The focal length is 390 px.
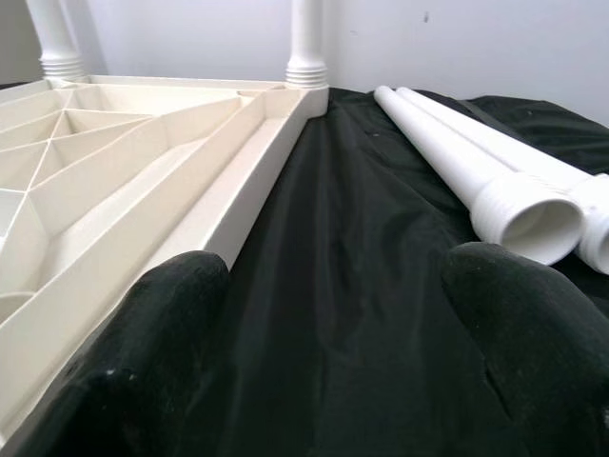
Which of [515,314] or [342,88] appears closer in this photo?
[515,314]

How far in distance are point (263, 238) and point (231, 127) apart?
0.469 feet

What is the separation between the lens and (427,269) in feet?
0.70

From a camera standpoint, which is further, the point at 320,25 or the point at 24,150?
the point at 320,25

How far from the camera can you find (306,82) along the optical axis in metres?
0.49

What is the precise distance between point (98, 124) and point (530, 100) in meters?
0.55

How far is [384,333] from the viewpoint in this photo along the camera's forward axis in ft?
0.58

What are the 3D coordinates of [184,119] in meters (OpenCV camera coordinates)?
(-0.123, -0.106, 0.396)

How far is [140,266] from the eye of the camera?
202 millimetres

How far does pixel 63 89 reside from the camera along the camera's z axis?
46.7 centimetres

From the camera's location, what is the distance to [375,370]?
0.16m

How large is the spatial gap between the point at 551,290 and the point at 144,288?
0.07m

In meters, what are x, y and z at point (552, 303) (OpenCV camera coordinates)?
(0.043, 0.014, 0.066)

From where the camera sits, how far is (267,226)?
25.9 cm

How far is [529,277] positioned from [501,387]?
2.2 centimetres

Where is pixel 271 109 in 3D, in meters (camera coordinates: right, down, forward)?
(-0.038, -0.136, 0.462)

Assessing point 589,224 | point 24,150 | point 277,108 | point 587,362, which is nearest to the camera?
point 587,362

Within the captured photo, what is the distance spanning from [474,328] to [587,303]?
0.03 metres

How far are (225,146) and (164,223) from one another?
0.398 feet

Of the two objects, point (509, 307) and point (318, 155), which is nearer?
point (509, 307)

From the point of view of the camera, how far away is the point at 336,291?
0.20 meters

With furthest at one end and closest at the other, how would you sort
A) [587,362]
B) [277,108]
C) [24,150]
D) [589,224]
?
[277,108], [24,150], [589,224], [587,362]

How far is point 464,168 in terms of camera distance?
10.03 inches
